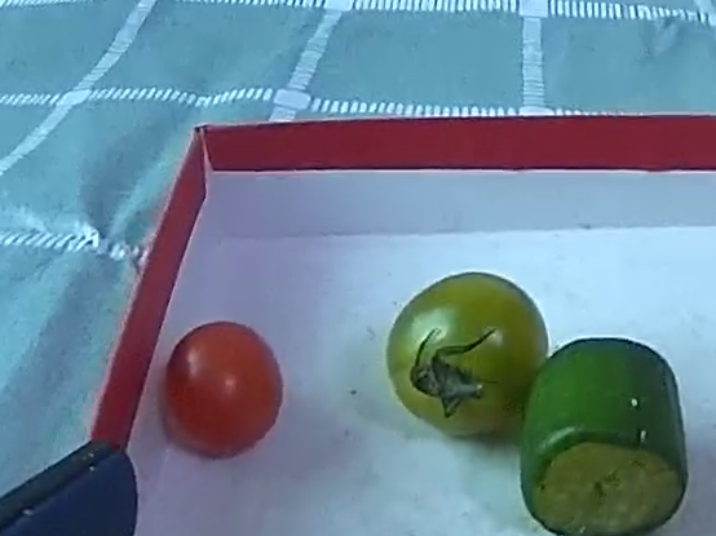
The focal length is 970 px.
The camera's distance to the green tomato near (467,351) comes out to 19 cm.
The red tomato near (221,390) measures 3 cm across.
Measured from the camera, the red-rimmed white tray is 28 cm away.
